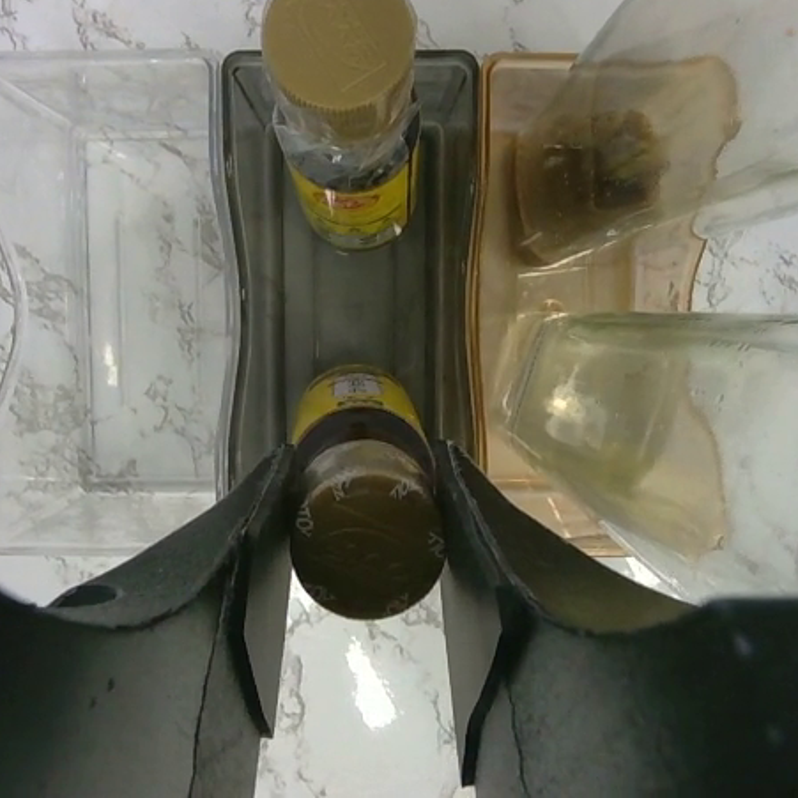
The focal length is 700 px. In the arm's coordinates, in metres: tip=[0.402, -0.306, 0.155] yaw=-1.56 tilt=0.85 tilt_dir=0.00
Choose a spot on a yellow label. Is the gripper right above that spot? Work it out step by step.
Yellow label: pixel (324, 400)
Where the gripper would land: (365, 462)
Offset right in the image ≈ -0.009 m
Offset up in the image ≈ 0.013 m
Image right, in the arm's axes = (cos(yaw), sin(yaw)) = (cos(-1.56), sin(-1.56)) = (0.011, -1.000)
Image up, in the arm's axes = (-sin(yaw), cos(yaw)) = (1.000, 0.011)
Move = offset right * image right + offset up * image up = -0.009 * (0.011, -1.000) + 0.013 * (1.000, 0.011) = (0.013, 0.009) m
New position = tip + move = (0.402, -0.306) + (0.013, 0.009) = (0.415, -0.297) m
Distance to move = sqrt(0.013^2 + 0.009^2) = 0.016 m
Lined up (within 0.02 m)? 0.016 < 0.02, so yes
